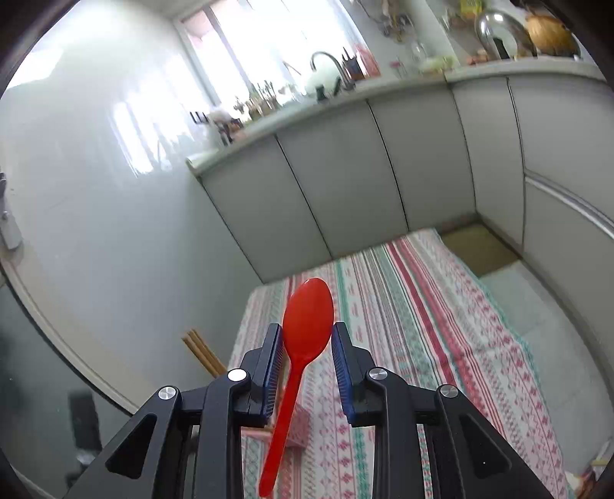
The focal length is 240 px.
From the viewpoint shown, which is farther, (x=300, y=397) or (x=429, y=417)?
(x=300, y=397)

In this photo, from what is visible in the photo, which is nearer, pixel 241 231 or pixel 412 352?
pixel 412 352

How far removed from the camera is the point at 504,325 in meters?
0.313

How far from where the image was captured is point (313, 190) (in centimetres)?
98.5

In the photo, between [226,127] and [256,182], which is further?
[226,127]

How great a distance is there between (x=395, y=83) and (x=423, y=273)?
776 mm

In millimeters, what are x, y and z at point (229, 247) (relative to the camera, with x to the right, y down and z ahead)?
(-373, -107, 1071)

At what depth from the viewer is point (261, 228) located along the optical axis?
1.100 metres

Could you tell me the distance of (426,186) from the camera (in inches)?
36.96

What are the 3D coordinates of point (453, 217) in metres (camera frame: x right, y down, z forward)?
(0.732, -0.262, 1.017)

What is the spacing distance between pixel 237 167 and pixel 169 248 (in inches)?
18.44

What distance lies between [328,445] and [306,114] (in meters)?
1.015

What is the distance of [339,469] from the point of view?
0.259 meters

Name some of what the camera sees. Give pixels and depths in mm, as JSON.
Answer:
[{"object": "red spoon", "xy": [303, 338], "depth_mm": 116}]

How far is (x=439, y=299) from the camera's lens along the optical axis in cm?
43.6

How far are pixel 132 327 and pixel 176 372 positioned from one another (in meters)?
0.185

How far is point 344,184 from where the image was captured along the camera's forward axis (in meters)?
0.963

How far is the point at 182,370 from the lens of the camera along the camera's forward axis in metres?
0.585
